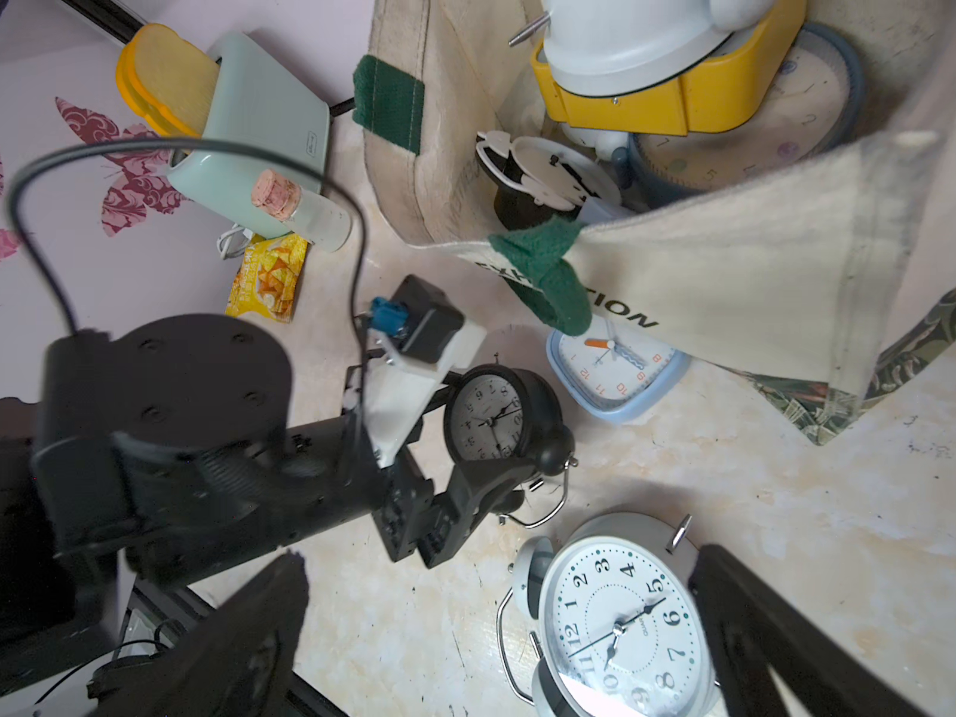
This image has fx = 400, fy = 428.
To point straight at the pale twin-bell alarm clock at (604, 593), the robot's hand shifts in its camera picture down.
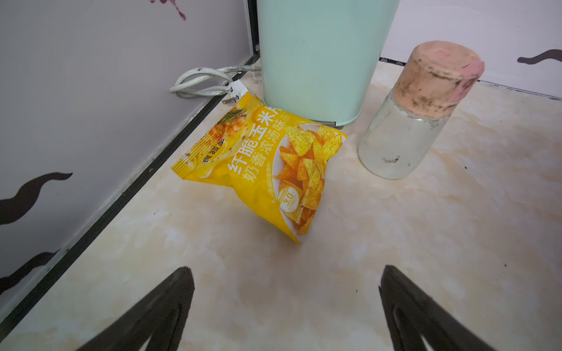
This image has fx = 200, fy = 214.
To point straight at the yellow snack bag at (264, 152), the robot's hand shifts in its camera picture up.
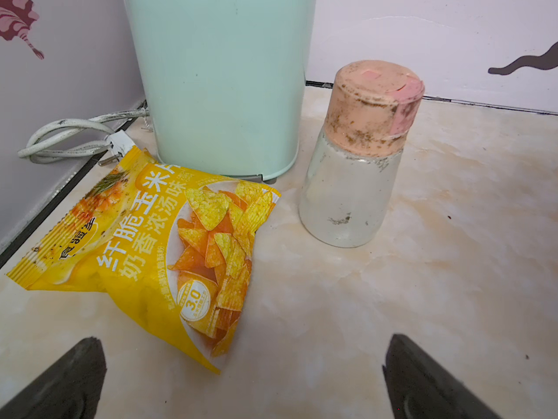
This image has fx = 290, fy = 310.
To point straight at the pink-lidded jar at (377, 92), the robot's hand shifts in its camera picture up.
